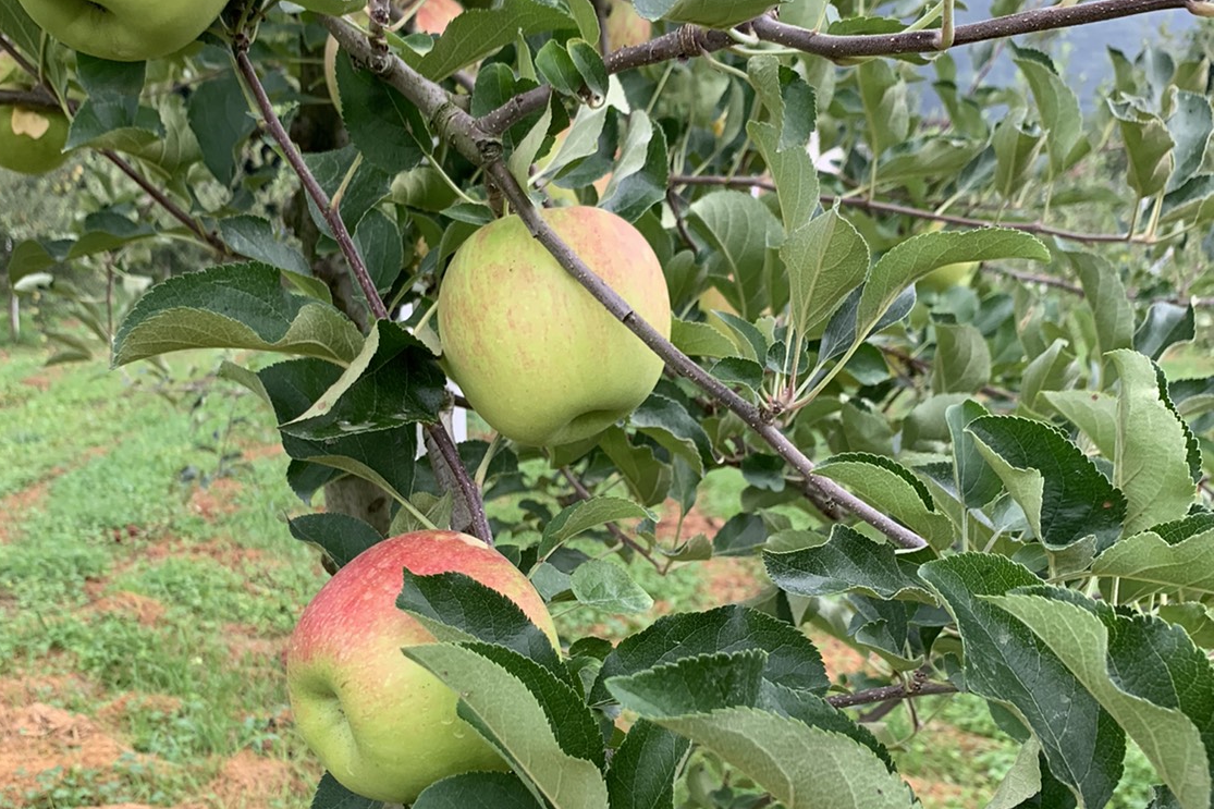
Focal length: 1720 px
Q: I want the one farther from the camera, the thin twig at (902, 209) or the tree branch at (358, 269). Return JSON.
A: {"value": "thin twig"}
Q: How far is the green leaf at (807, 776) located from the thin twig at (902, 209) (inches)? Return JSON.
A: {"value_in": 18.4}
